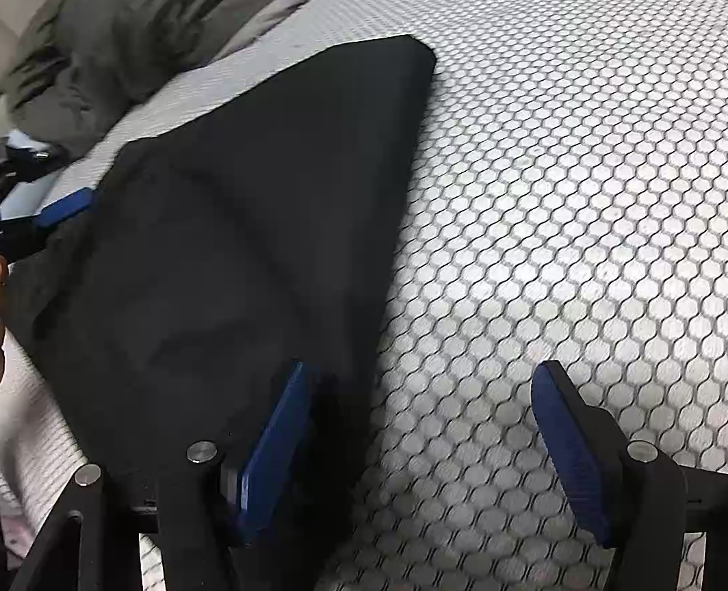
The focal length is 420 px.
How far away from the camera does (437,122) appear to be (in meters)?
0.229

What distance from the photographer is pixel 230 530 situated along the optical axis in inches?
2.73

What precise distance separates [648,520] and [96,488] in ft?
0.333

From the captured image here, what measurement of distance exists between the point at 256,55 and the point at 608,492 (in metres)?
0.552

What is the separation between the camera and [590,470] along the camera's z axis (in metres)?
0.071

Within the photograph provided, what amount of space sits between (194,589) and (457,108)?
0.251 meters

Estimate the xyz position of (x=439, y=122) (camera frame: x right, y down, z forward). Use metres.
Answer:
(0.043, -0.100, 0.229)

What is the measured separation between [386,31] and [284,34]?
19.9 centimetres

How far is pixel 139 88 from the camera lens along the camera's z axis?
585 mm

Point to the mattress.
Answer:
[642,204]

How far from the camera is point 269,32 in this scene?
19.57 inches

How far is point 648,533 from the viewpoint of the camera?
0.050m

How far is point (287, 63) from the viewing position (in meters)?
0.393

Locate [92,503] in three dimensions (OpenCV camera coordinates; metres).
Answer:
(-0.054, 0.041, 0.063)

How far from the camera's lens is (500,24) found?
26.1 centimetres
